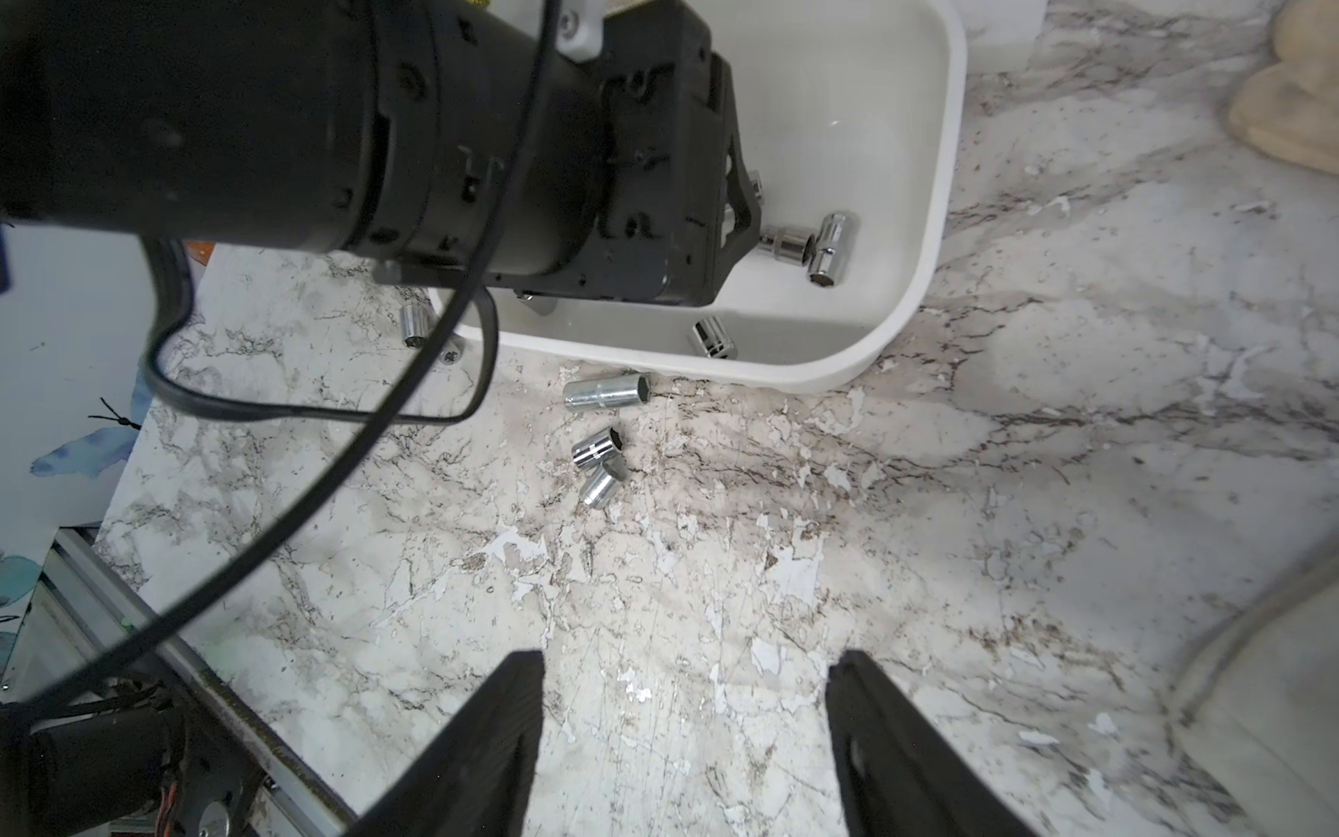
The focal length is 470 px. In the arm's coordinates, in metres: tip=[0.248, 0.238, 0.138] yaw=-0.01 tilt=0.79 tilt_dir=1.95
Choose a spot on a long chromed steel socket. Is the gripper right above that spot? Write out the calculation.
Long chromed steel socket: pixel (625, 390)
Going straight down, the gripper lands at: (778, 609)
Offset right in the picture ≈ -0.074 m
Offset up in the picture ≈ 0.100 m
Picture right, in the arm's axes = (cos(yaw), sin(yaw)) = (cos(-0.01), sin(-0.01)) = (1.000, -0.010)
Picture up, in the arm's axes = (-sin(yaw), cos(yaw)) = (0.010, 1.000)
Move = offset right * picture right + offset up * picture up = -0.074 * (1.000, -0.010) + 0.100 * (0.010, 1.000) = (-0.073, 0.101) m
Target = tip + move = (0.248, 0.238) + (-0.073, 0.101) = (0.175, 0.339) m
Distance to move = sqrt((-0.073)^2 + 0.101^2) = 0.125 m
Lined up (within 0.02 m)? 0.125 >= 0.02, so no
